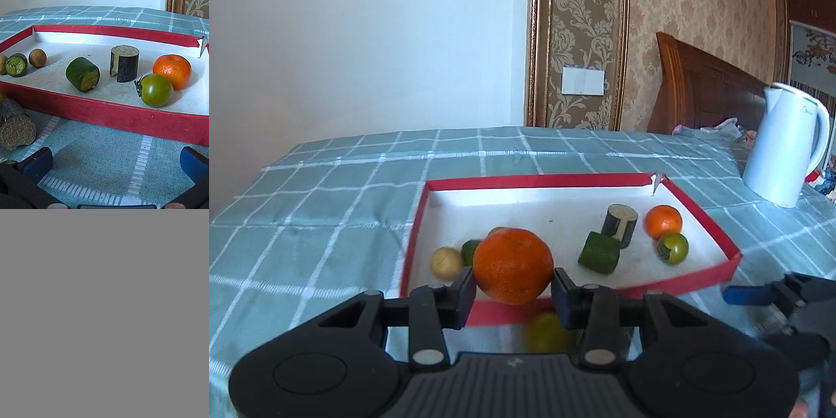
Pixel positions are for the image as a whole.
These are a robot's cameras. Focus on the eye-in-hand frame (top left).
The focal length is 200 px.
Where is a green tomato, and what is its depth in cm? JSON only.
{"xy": [156, 89], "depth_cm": 18.6}
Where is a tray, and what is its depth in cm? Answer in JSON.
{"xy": [118, 116], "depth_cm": 16.2}
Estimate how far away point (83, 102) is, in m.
0.16
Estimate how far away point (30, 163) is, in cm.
9.6
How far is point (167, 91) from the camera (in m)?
0.19
